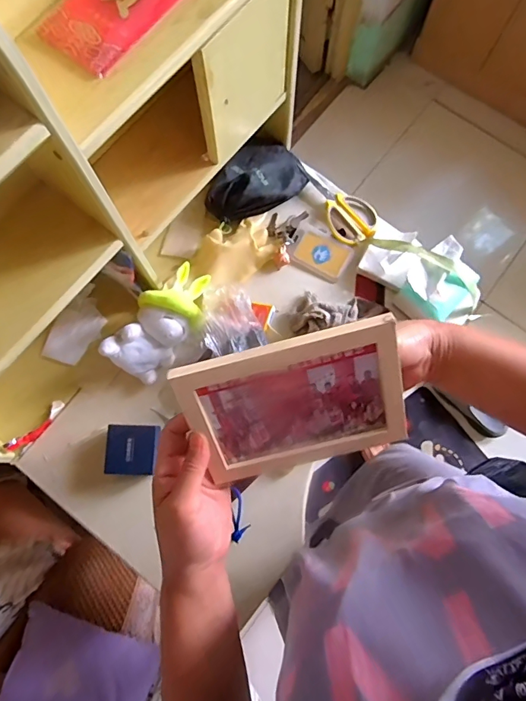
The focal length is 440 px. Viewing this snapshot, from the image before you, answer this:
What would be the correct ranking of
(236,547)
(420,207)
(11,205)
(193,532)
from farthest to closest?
(420,207), (236,547), (11,205), (193,532)

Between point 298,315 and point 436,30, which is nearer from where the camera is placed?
point 298,315

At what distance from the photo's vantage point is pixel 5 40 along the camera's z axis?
316 mm

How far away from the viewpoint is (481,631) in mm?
225

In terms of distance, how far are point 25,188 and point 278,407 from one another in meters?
0.51

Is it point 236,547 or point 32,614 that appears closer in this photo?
point 236,547

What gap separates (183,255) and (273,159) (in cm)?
24.6

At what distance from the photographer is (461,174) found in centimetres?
201.6

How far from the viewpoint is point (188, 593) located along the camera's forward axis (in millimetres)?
353

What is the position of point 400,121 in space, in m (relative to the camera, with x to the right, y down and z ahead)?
(0.620, -1.035, 1.983)

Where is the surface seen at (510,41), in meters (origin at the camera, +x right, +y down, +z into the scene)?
(0.921, -1.151, 1.637)

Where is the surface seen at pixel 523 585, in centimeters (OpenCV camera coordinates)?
(13.7, 12.4, 23.1)

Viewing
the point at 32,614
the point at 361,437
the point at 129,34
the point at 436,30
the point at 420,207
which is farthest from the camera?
the point at 420,207

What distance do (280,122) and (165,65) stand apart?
401mm

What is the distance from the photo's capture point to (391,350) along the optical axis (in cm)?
32.8

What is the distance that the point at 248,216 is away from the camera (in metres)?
0.80

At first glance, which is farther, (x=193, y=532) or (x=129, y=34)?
(x=129, y=34)

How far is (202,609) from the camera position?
360mm

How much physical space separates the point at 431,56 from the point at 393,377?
2.10 meters

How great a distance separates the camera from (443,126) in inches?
75.08

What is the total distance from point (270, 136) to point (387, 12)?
1.23 m

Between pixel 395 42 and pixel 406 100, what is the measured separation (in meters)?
0.22

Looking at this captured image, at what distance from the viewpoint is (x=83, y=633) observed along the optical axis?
3.070 feet
